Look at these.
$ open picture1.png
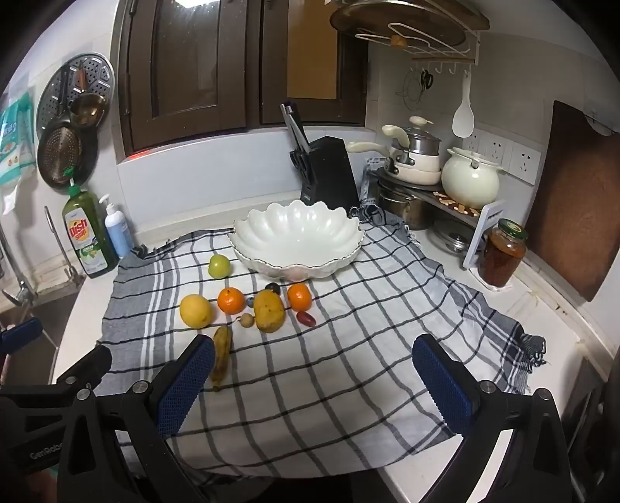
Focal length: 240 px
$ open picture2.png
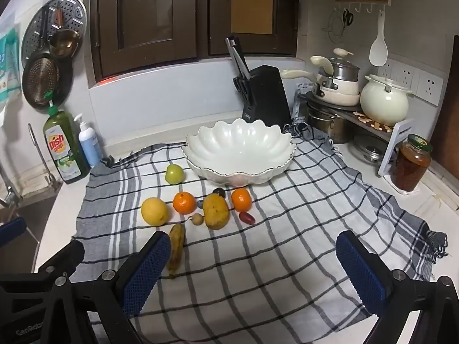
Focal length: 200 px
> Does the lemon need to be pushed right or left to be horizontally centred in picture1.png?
Right.
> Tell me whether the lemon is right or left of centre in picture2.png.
Left.
